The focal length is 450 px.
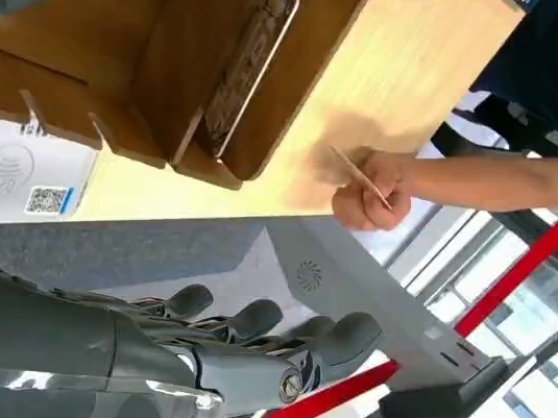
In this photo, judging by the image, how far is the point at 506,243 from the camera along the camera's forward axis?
3.571 meters

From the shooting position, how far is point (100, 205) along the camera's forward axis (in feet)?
1.091

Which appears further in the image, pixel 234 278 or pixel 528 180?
pixel 234 278

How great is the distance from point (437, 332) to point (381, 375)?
182mm

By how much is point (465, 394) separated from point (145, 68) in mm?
1024

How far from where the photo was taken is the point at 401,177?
510mm

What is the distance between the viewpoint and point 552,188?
55.1 centimetres

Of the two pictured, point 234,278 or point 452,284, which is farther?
point 452,284

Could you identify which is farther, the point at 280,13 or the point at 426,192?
the point at 426,192

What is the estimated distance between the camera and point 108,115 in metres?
0.182

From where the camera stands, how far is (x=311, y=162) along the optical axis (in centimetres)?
46.9

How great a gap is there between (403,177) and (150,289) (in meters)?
1.526

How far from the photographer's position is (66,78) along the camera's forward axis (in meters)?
0.188

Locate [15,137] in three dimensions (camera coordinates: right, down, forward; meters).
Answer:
(-0.137, -0.037, 0.226)

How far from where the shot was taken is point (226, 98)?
150 millimetres

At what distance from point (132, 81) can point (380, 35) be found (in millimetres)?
260

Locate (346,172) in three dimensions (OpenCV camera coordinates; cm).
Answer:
(7.9, -4.3, 53.6)
